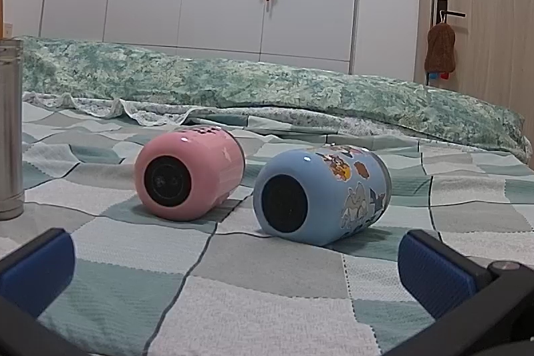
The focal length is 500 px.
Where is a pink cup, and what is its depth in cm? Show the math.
Location: (188, 175)
Endpoints: (170, 132), (209, 210)
Apparent size = √((209 - 170)² + (210 - 132)²) = 87 px
Actual size ≈ 7.8 cm
Distance from the camera = focal length · actual size / apparent size = 500 · 7.8 / 87 = 44.8 cm
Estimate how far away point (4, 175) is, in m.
0.37
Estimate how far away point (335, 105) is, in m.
1.12
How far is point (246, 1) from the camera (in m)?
2.39
